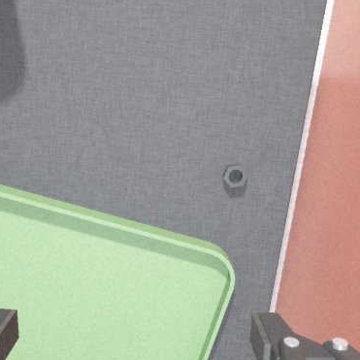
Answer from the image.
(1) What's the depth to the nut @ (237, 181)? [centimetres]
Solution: Approximately 38.5 centimetres.
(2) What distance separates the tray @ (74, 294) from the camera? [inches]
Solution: It's 16.1 inches away.
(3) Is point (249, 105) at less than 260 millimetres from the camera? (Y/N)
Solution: N
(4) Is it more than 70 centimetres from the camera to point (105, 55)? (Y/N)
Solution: N
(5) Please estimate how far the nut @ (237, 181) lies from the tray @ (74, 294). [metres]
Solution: About 0.196 metres, straight-line.
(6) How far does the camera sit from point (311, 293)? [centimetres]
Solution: Estimated at 110.6 centimetres.
